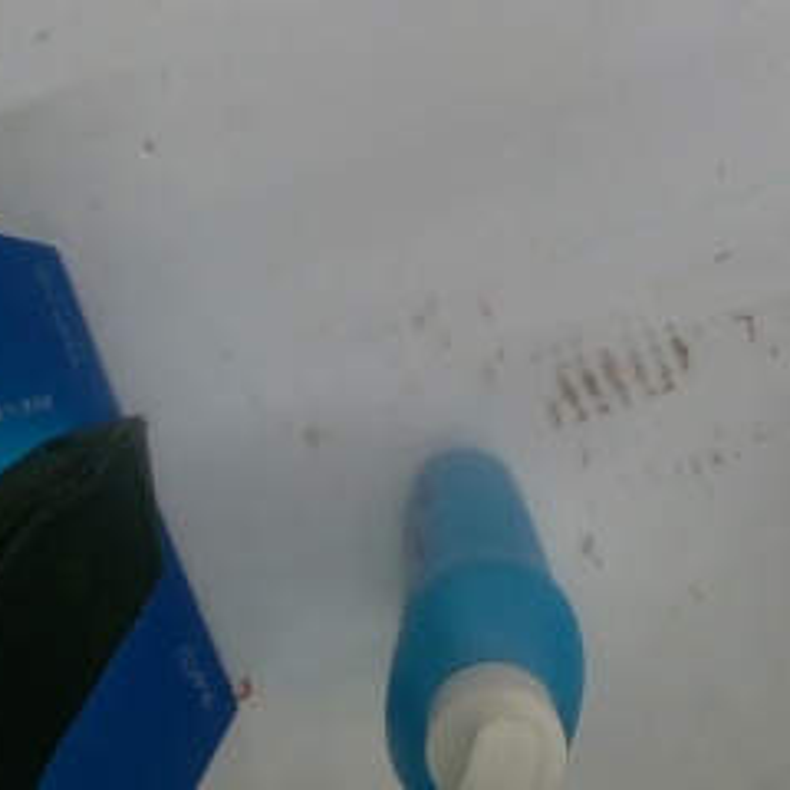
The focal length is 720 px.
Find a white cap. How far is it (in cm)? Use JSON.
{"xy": [495, 735], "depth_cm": 15.8}
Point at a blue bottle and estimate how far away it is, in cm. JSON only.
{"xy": [485, 683], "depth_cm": 16.6}
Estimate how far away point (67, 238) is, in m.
0.34
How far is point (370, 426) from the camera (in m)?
0.34
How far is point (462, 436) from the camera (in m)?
0.34
